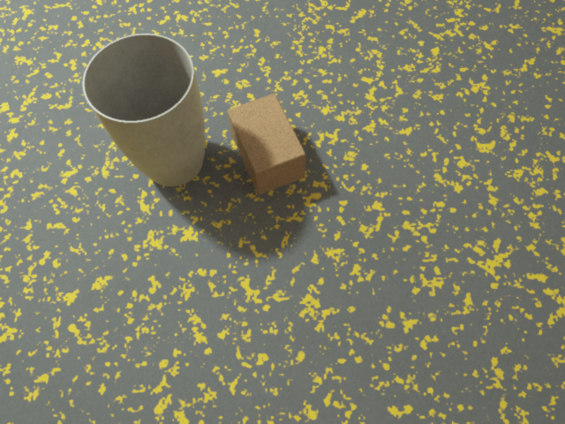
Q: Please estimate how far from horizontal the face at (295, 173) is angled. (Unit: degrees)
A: 90°
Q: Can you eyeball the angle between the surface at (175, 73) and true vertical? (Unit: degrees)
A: 2°
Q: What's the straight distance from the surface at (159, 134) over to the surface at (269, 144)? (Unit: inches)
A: 4.2 inches
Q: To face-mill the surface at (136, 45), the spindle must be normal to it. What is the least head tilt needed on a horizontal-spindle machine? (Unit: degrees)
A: 0°
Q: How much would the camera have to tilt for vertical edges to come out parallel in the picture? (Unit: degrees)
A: 66°
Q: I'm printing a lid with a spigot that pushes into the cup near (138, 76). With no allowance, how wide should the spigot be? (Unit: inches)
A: 3.2 inches
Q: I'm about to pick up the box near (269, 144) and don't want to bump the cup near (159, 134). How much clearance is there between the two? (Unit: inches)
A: 1.0 inches
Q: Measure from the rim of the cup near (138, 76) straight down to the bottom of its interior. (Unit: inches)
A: 4.8 inches
